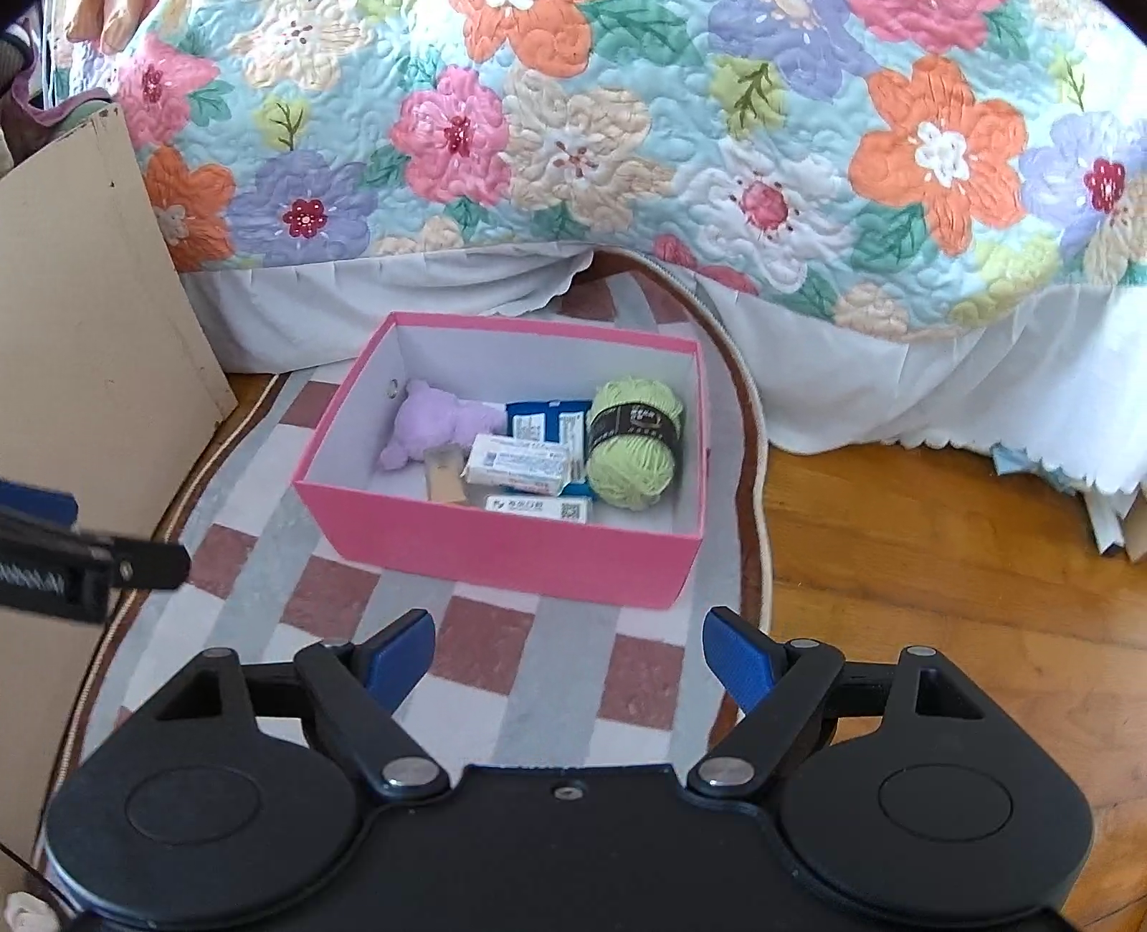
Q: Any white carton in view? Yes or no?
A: yes
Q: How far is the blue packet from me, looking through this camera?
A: approximately 0.486 meters
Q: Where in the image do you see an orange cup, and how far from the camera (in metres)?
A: can't see any orange cup
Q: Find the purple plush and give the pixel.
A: [432, 431]
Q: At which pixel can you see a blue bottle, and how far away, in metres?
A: no blue bottle in this image
